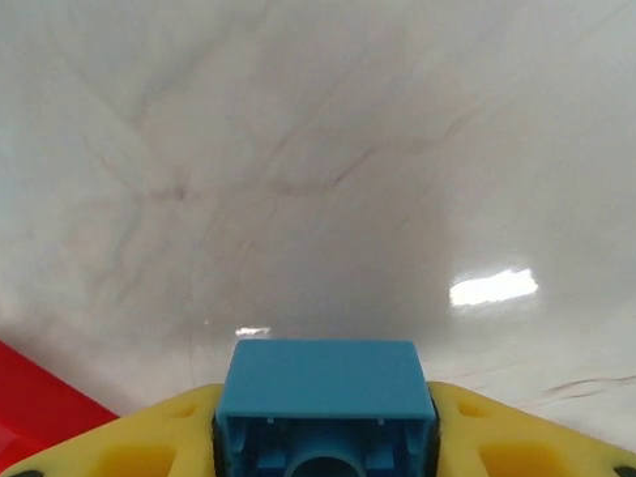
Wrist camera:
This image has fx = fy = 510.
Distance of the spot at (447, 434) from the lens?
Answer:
approx. 7.1 centimetres
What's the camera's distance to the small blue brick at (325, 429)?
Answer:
approx. 7.8 centimetres
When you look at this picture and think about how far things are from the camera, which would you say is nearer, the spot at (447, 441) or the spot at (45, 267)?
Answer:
the spot at (447, 441)
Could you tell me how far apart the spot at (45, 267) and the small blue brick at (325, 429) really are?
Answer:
approx. 7.4 centimetres
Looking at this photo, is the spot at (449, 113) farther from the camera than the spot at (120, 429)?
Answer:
yes
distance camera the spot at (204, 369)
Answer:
approx. 12.0 centimetres
